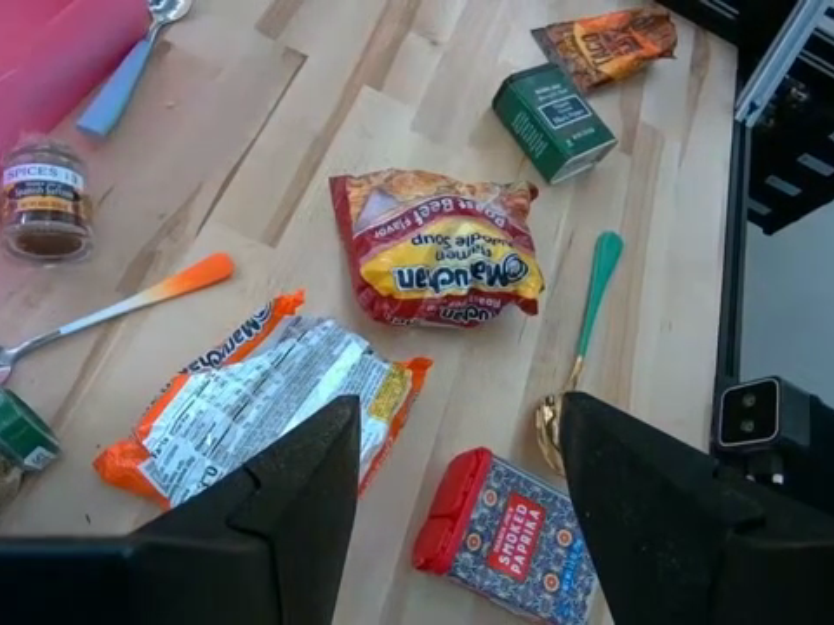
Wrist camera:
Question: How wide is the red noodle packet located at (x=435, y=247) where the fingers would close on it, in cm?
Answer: 11.6 cm

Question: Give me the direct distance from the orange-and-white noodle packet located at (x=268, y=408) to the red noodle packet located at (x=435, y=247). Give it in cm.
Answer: 13.1 cm

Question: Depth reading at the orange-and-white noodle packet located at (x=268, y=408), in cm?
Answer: 27.0 cm

